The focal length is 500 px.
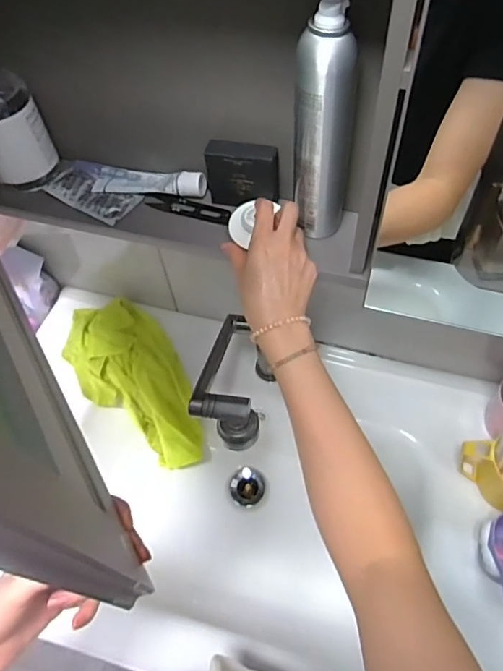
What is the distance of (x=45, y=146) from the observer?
0.567m

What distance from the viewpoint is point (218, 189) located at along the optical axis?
551 mm

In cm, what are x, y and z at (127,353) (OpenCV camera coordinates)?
(-20.2, 2.5, 85.1)

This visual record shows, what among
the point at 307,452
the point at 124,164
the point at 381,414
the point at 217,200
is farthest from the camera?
the point at 381,414

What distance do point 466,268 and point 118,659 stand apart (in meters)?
0.602

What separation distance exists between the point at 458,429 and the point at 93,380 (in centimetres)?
60.4

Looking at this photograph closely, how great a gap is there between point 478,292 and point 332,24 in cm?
69.6

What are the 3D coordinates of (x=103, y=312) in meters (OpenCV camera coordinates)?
(-0.251, -0.045, 0.877)

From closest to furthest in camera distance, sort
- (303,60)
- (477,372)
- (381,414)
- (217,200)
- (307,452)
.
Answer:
(303,60), (307,452), (217,200), (477,372), (381,414)

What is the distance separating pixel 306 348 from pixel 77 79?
0.419 metres

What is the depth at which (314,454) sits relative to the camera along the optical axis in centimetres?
44.4

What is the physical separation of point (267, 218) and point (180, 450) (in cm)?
51.9

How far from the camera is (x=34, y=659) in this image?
1449mm

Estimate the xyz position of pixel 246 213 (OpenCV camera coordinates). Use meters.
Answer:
(-0.005, -0.134, 0.531)

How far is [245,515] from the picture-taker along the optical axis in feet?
2.903

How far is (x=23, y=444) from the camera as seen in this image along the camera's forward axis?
42.1 cm

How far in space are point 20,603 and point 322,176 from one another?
418 millimetres

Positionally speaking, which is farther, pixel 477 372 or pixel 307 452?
pixel 477 372

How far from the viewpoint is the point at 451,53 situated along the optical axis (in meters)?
0.600

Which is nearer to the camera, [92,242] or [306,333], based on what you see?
[306,333]

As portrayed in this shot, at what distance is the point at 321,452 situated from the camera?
440 mm

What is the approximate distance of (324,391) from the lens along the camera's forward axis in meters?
0.451

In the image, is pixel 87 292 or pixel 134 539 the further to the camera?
pixel 87 292
